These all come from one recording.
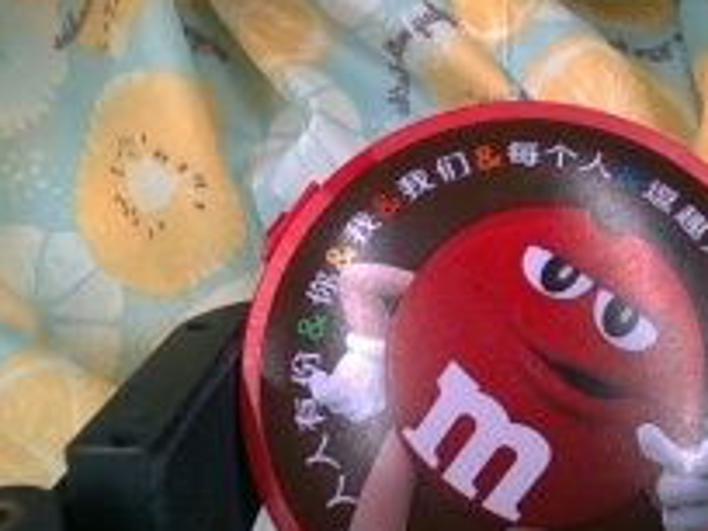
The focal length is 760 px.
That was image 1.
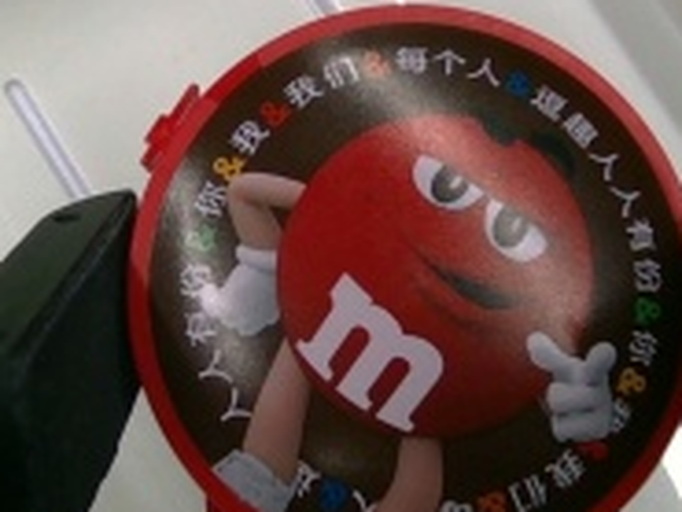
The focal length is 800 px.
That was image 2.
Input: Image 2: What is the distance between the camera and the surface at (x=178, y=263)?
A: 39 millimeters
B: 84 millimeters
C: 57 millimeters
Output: B: 84 millimeters
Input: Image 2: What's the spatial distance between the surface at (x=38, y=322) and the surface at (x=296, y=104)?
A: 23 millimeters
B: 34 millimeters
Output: B: 34 millimeters
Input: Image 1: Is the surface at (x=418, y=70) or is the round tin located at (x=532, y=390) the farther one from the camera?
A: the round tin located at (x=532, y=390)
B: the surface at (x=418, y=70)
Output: B: the surface at (x=418, y=70)
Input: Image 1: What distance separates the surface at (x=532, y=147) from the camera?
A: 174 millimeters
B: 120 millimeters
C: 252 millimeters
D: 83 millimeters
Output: D: 83 millimeters
